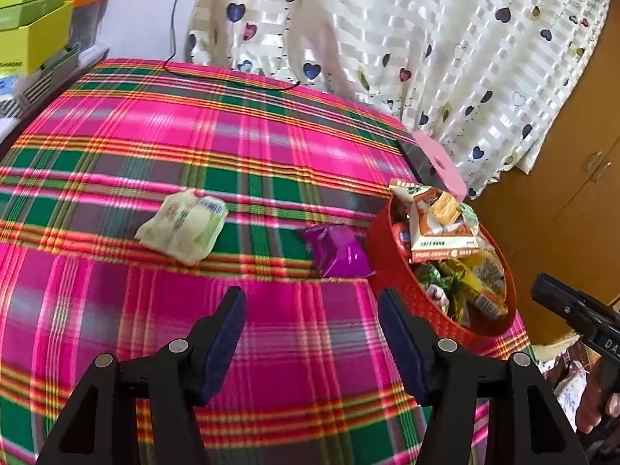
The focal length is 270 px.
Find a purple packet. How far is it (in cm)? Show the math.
Location: (338, 252)
Edge pixels: (323, 224), (349, 278)
Apparent size = sqrt((349 - 323)^2 + (278 - 224)^2) = 60 px
Physical size: about 5.5 cm
Depth = focal length * physical size / apparent size = 270 * 5.5 / 60 = 24.8 cm
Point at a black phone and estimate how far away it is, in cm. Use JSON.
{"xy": [420, 161], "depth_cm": 50.9}
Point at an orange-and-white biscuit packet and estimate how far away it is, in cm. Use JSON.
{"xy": [439, 223], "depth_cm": 23.8}
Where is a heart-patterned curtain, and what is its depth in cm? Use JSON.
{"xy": [400, 16], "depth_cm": 51.5}
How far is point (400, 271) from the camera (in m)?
0.23
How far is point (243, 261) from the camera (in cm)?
22.9
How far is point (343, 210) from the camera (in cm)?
32.7
